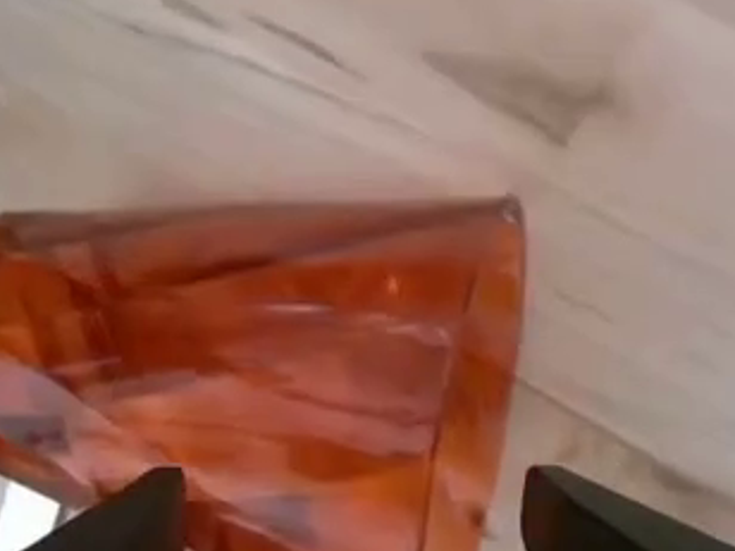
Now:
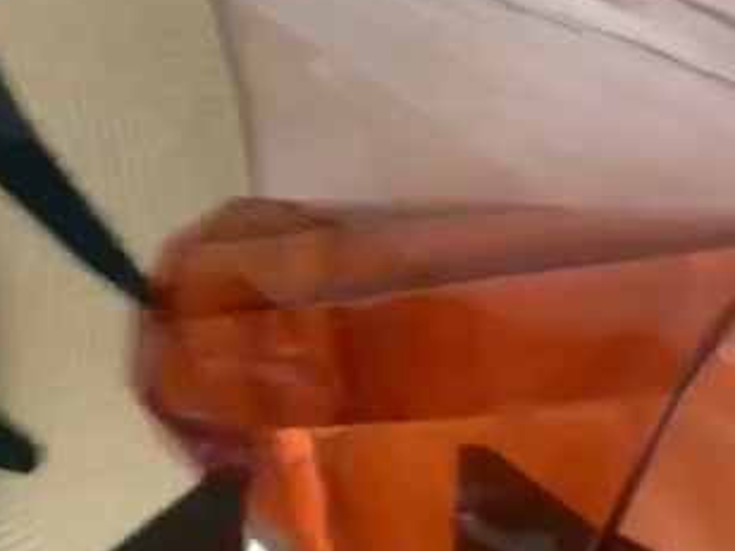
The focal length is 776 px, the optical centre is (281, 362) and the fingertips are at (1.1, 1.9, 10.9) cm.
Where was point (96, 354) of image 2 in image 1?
out of view
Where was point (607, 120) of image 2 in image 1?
[225, 122]
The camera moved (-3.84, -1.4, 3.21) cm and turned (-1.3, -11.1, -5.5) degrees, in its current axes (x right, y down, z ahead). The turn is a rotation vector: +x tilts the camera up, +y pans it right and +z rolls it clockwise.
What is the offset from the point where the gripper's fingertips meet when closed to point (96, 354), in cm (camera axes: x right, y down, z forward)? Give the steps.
Match in image 1: out of view, so can't triangulate
Depth ≈ 25.1 cm
Right of the camera = (x - centre x) × depth / focal length = (96 - 281) × 25.1 / 776 = -6.0 cm
Down from the camera = (y - centre y) × depth / focal length = (354 - 362) × 25.1 / 776 = -0.3 cm
Offset = (right, down, depth) - fingertips = (-6.0, -0.3, 25.1) - (1.1, 1.9, 10.9) = (-7.1, -2.2, 14.2) cm
Between the fingers? no
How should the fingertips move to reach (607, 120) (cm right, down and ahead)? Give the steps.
Match in image 1: (225, 122)
Lens distortion: small
Without the rotation = (225, 122) rotated by (1.3, 11.1, 5.5) degrees = (400, 104)
Parallax in x = 400 - 607 = -207 px
Pixels from centre = 400 - 281 = 119 px
Depth = (focal length × move right - pixels from centre × move ahead) / parallax = (776 × (-3.84) - 119 × 3.21) / (-207) = (-2979.84 - 381.99) / (-207) = -3361.83 / (-207) = 16.2 cm
Right of the camera = (x - centre x) × depth / focal length = (607 - 281) × 16.2 / 776 = 6.8 cm
Down from the camera = (y - centre y) × depth / focal length = (120 - 362) × 16.2 / 776 = -5.1 cm
Offset = (right, down, depth) - fingertips = (6.8, -5.1, 16.2) - (1.1, 1.9, 10.9) = (5.7, -7.0, 5.3) cm
Between the fingers? no
